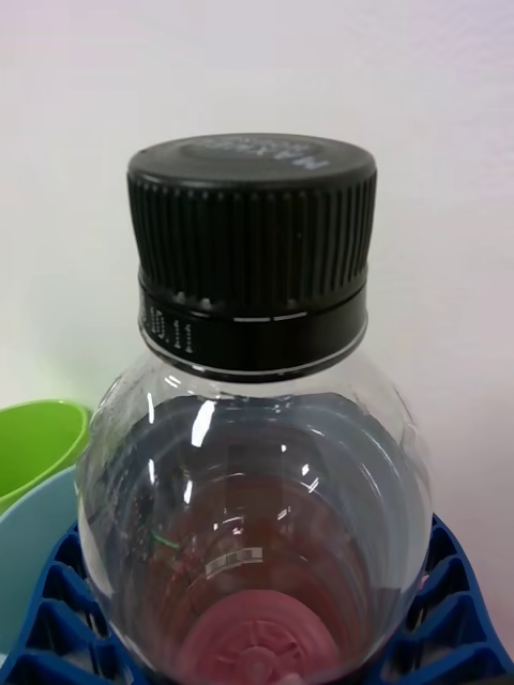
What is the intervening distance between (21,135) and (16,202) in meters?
0.062

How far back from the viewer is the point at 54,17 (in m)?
0.239

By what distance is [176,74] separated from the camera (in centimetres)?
22.8

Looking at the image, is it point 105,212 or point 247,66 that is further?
point 105,212

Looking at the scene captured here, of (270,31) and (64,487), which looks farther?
(64,487)

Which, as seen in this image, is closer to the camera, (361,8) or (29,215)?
(361,8)

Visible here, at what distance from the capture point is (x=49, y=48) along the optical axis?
25.0 cm

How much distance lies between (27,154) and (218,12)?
17.9 centimetres

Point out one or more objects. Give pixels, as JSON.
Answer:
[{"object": "bottle", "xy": [257, 429]}]

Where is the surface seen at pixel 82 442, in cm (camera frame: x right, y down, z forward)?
(-16.0, 9.2, 39.7)

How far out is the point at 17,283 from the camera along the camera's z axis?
0.400 meters

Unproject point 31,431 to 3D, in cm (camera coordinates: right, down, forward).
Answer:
(-24.5, 9.6, 46.4)

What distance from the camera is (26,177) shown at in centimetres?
31.5

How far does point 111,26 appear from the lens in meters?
0.229

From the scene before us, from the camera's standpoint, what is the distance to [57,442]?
464 mm

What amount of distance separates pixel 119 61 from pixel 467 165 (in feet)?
0.649

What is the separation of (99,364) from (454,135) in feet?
1.077

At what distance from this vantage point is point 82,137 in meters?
0.273
